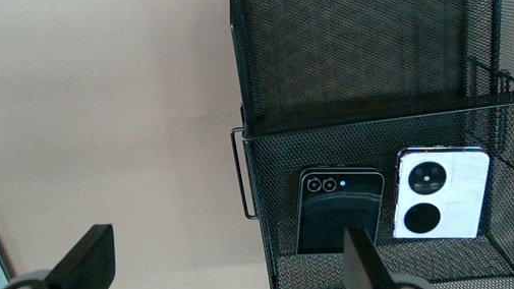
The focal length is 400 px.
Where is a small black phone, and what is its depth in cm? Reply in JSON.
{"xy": [339, 196], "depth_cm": 33.5}
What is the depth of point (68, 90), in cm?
46.1
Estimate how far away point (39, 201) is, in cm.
50.5
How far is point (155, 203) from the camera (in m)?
0.505
